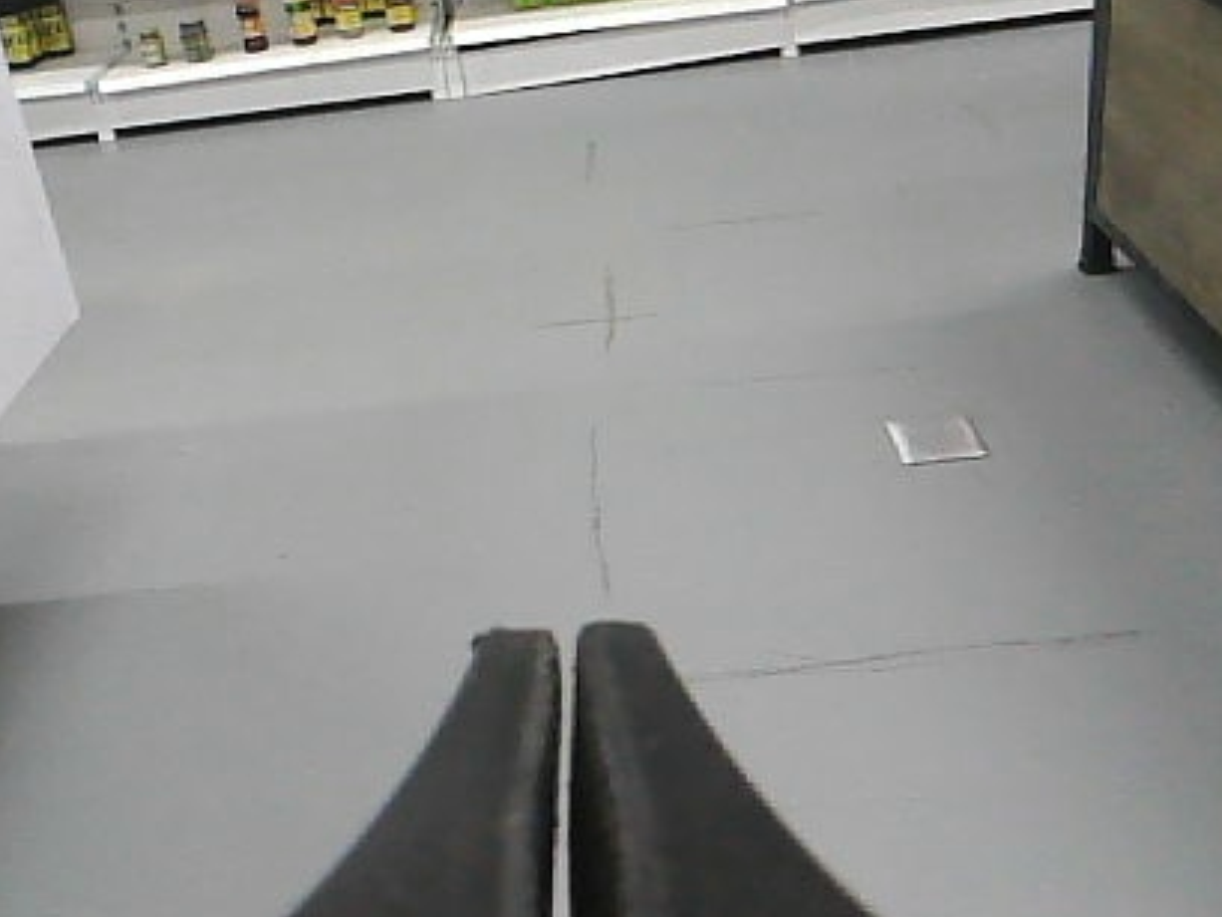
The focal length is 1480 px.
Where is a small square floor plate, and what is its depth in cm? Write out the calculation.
Pixel: (924, 443)
Opposite edges: (893, 444), (979, 436)
Apparent size = sqrt((979 - 893)^2 + (444 - 436)^2) = 86 px
Real size: about 11.6 cm
Depth = focal length * real size / apparent size = 1480 * 11.6 / 86 = 199.6 cm
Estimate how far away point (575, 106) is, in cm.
371.4
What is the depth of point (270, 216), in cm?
325.0
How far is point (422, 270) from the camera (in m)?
2.844
